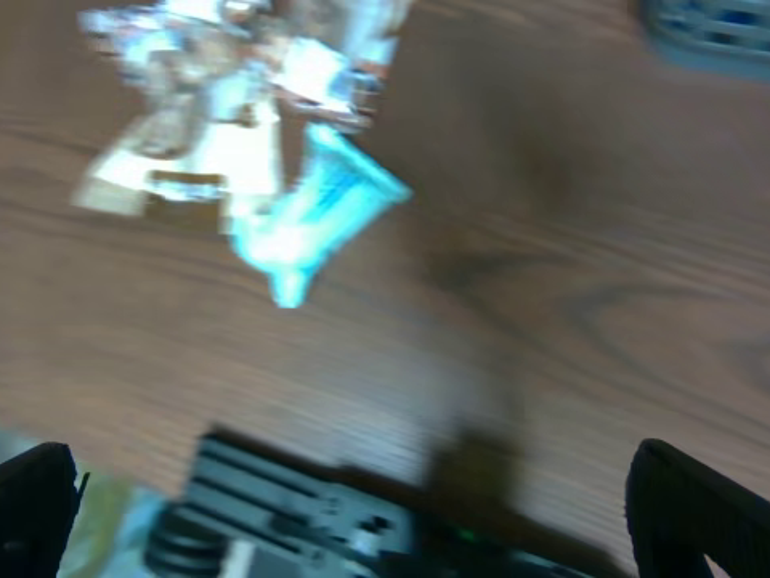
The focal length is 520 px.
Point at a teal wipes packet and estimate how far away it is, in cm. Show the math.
Pixel: (345, 191)
Opposite edges: (254, 265), (365, 154)
Apparent span = √((365 − 254)² + (265 − 154)²) = 157 px
Physical span ≈ 12.1 cm
Depth = focal length × physical span / apparent span = 520 × 12.1 / 157 = 40.1 cm
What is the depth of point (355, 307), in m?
0.41
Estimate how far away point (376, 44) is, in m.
0.43
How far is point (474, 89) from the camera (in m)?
0.42
